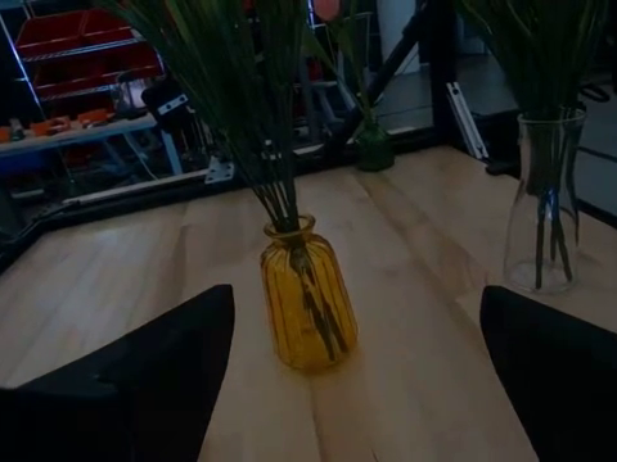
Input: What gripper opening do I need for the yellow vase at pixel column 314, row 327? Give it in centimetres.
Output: I'd say 6.0 cm.
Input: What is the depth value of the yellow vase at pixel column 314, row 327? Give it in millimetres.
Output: Around 306 mm.
